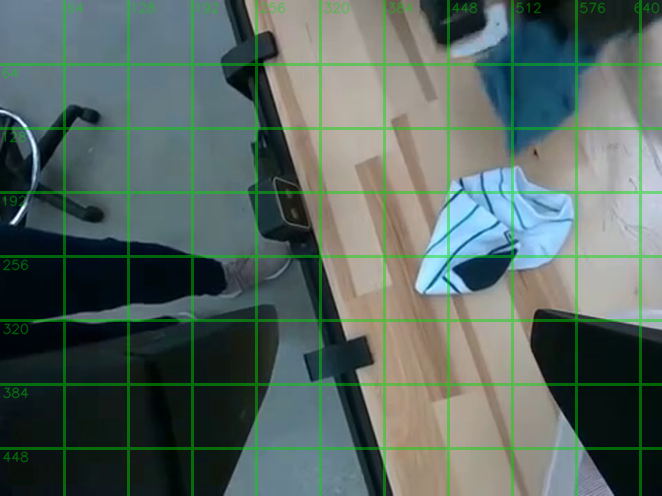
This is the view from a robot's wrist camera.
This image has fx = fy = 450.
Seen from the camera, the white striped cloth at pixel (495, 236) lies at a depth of 33.4 centimeters.
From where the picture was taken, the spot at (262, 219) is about 36.8 centimeters away.
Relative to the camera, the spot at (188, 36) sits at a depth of 157.5 centimeters.
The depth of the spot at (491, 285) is 33.6 centimeters.
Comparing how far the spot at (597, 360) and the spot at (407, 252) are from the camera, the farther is the spot at (407, 252).
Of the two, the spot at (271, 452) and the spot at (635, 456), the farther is the spot at (271, 452).
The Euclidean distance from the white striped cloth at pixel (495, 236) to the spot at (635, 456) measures 27.8 centimeters.
